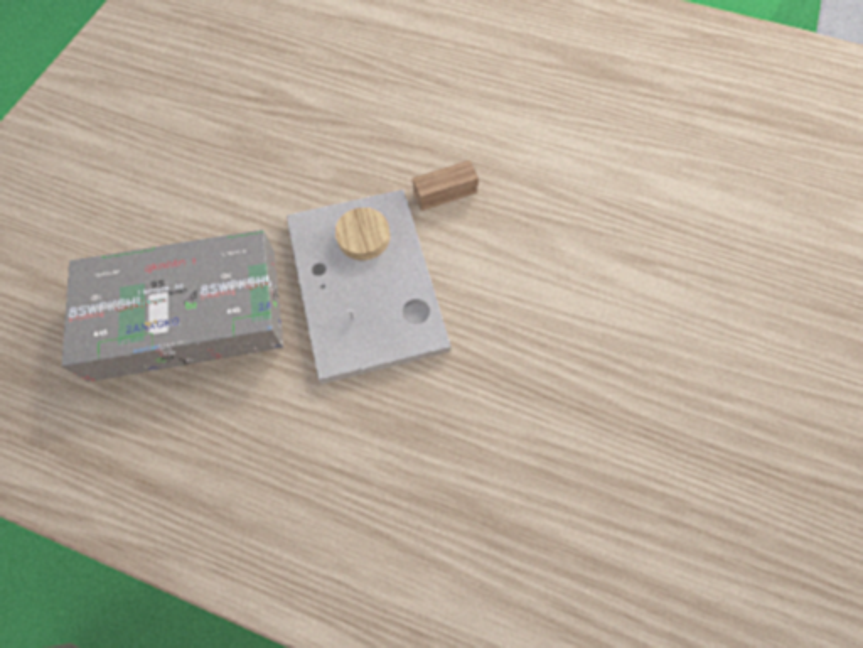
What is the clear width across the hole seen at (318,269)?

1.3 centimetres

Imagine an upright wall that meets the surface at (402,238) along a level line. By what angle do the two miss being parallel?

90°

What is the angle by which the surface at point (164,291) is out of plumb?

90°

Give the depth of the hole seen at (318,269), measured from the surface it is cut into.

1.0 centimetres

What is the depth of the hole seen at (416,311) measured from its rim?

0.8 centimetres

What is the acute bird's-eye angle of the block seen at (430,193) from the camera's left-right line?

21°

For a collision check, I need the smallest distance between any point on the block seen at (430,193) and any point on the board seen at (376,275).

0.9 centimetres

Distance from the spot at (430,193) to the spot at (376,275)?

8.9 centimetres

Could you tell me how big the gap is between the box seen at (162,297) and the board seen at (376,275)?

1.7 centimetres

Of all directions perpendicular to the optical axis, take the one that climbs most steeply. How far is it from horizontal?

24°

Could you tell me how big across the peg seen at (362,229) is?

4.6 centimetres

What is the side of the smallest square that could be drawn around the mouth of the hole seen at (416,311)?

2.3 centimetres

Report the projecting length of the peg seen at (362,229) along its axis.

1.2 centimetres

